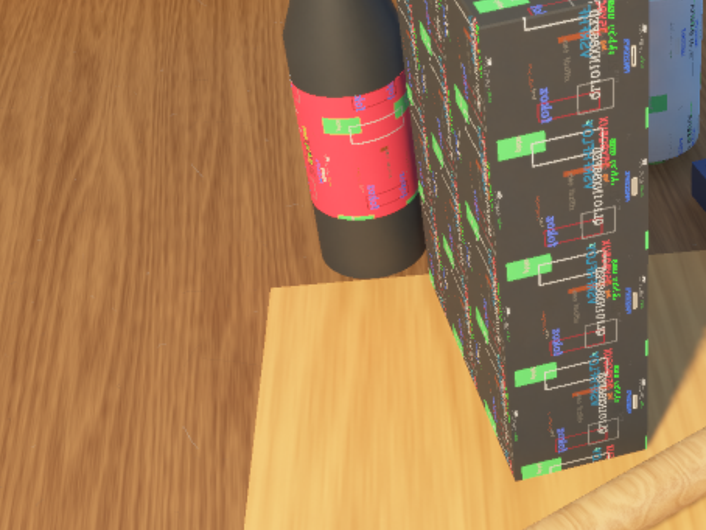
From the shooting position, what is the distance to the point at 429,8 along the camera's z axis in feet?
1.769

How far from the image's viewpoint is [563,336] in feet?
1.807

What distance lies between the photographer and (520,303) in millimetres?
536

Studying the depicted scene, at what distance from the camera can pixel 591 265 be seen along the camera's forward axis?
0.531m

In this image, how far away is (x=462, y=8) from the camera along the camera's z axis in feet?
1.566

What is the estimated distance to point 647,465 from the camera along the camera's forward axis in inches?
22.13

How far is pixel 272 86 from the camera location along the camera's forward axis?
906 mm

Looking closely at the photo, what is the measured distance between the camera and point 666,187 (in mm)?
758

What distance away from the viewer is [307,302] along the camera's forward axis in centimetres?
71.7
